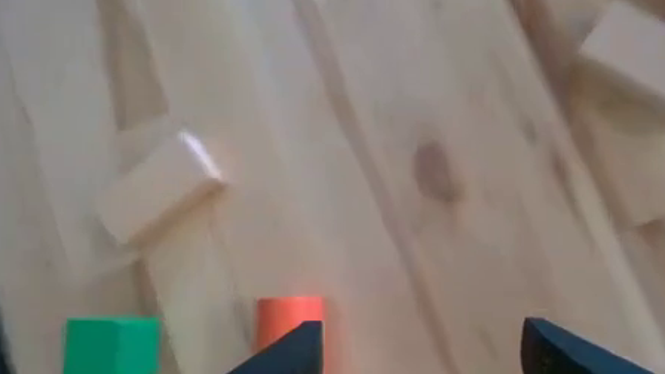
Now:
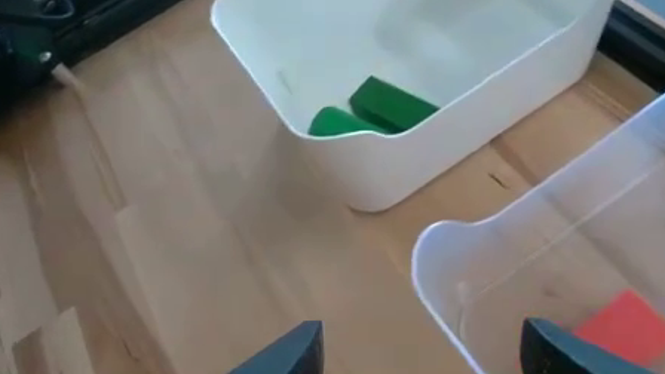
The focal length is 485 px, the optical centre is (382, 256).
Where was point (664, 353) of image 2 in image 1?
out of view
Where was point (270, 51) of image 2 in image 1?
out of view
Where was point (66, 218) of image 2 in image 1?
out of view
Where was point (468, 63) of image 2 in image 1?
out of view
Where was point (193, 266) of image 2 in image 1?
out of view
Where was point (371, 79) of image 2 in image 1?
out of view
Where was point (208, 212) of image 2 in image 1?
out of view
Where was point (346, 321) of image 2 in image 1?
out of view
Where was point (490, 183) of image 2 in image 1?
out of view
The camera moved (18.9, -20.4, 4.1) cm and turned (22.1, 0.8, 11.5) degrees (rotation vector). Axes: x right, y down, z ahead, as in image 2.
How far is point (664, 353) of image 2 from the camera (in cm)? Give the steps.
Match in image 1: out of view, so can't triangulate
Estimated depth ≈ 22.3 cm
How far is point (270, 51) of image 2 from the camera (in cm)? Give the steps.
Match in image 1: out of view, so can't triangulate
Estimated depth ≈ 30.8 cm
